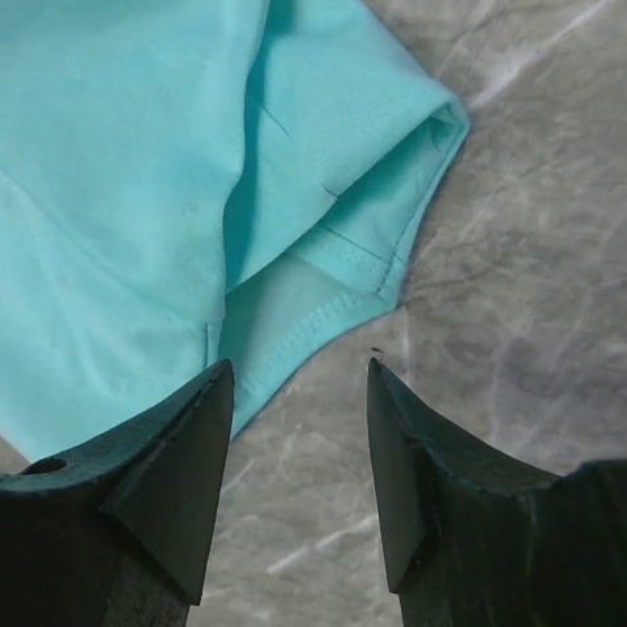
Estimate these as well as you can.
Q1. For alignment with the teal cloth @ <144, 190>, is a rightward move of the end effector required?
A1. no

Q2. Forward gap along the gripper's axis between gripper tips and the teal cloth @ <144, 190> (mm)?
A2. roughly 66 mm

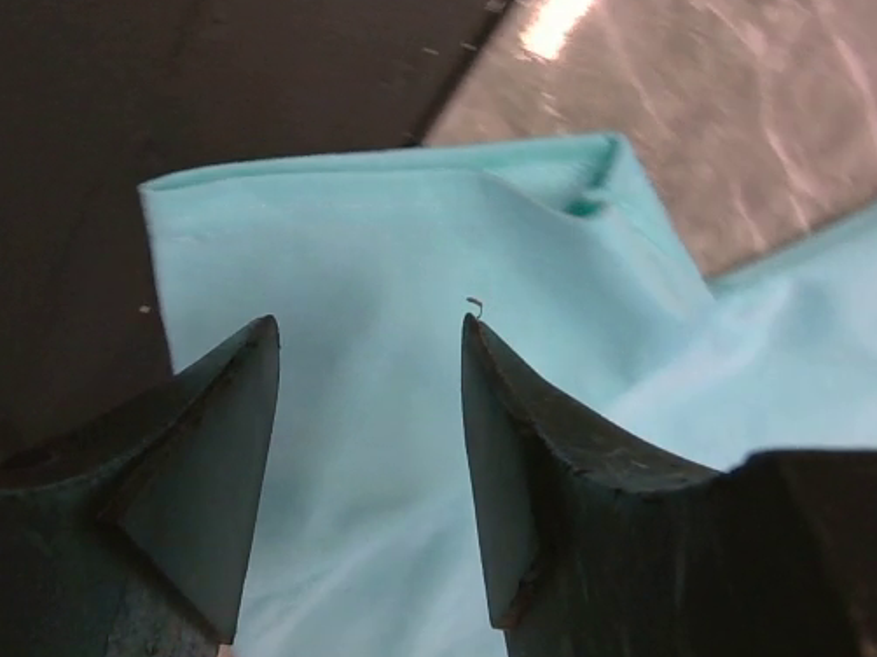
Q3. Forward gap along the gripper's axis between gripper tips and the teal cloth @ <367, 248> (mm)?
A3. roughly 48 mm

